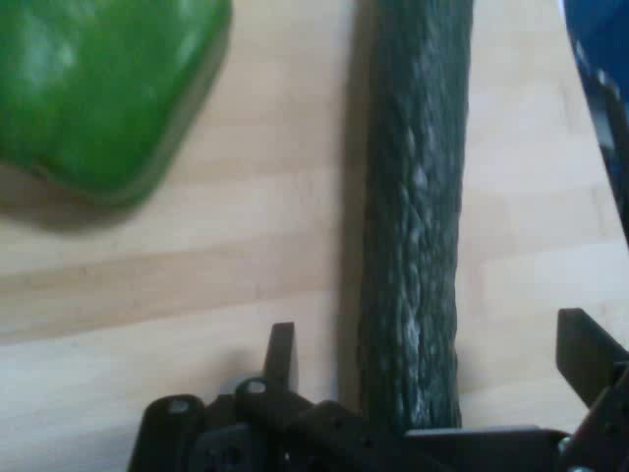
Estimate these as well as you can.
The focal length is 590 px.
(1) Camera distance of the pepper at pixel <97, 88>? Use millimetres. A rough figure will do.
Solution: The distance between the camera and the pepper at pixel <97, 88> comes out to 175 mm.
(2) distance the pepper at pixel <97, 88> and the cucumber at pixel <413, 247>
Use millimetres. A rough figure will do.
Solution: A straight line from the pepper at pixel <97, 88> to the cucumber at pixel <413, 247> would be 113 mm long.
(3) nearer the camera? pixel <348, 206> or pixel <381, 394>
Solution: The nearer to the camera, of pixel <348, 206> and pixel <381, 394>, is pixel <381, 394>.
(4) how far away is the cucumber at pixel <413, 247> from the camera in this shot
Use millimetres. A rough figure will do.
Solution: The distance from the camera to the cucumber at pixel <413, 247> is 207 mm.
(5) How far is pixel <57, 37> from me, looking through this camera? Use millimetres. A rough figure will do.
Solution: The camera sees pixel <57, 37> at a depth of 172 mm.
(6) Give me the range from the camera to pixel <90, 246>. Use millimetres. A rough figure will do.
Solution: In this image, the depth of pixel <90, 246> is roughly 218 mm.
